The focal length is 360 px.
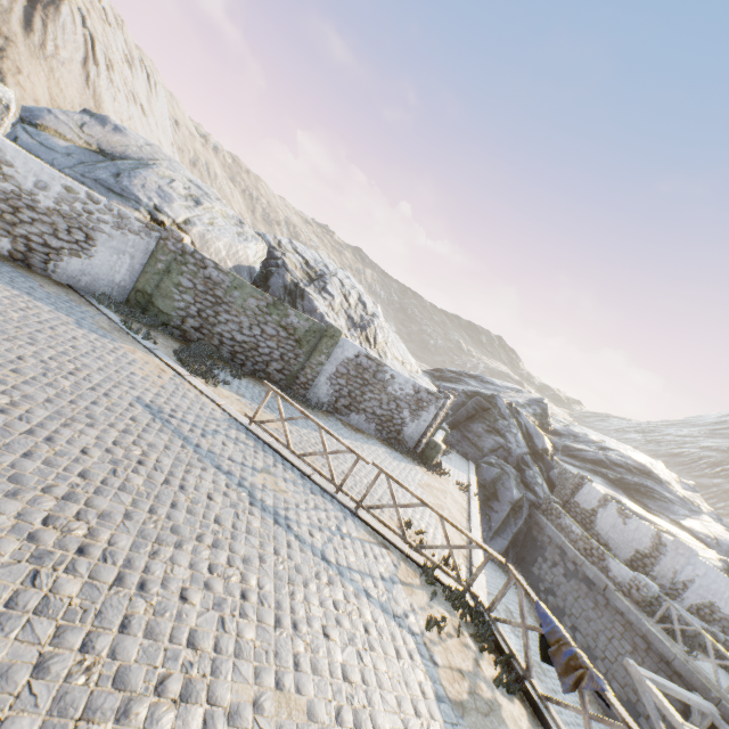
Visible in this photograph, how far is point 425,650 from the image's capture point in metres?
5.82

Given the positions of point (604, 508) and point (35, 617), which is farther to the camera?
point (604, 508)

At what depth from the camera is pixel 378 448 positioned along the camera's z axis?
47.7 ft

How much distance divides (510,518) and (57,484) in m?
21.4

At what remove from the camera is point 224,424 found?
8.98m

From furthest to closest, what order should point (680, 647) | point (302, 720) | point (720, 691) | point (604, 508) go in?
point (604, 508), point (680, 647), point (720, 691), point (302, 720)

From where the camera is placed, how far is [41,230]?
424 inches

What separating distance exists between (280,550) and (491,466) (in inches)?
732

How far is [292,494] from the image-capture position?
779cm

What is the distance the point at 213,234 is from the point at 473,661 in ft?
50.7

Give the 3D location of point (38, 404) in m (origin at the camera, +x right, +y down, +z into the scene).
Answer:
(-5.29, 0.66, 5.91)

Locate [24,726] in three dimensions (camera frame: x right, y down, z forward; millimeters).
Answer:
(-2552, 2715, 2736)

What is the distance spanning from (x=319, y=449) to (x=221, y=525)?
5.24 metres

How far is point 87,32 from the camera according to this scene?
101 ft

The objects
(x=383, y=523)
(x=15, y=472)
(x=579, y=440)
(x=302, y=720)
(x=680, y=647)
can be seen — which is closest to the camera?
(x=302, y=720)

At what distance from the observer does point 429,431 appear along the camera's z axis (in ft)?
54.2

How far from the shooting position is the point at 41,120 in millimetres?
13344

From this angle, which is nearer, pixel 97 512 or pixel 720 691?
pixel 97 512

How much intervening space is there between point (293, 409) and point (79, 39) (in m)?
38.8

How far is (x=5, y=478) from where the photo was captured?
4438 millimetres

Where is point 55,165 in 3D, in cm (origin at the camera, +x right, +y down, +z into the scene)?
(-1016, -653, 1198)

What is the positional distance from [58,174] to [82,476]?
33.2 ft
